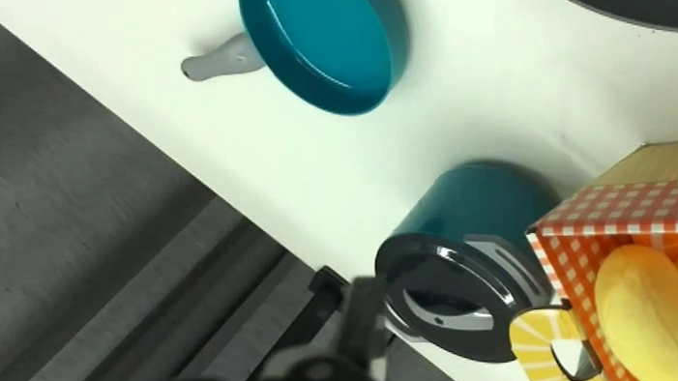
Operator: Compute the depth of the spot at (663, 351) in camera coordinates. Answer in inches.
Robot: ~11.7 inches
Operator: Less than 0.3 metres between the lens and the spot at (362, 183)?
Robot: nope
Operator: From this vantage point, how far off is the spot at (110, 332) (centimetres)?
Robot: ~101.2 centimetres
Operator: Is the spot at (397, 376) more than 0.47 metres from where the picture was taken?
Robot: yep
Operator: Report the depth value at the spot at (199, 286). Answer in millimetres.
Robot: ~1079 millimetres
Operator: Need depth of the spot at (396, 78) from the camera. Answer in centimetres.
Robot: ~42.8 centimetres
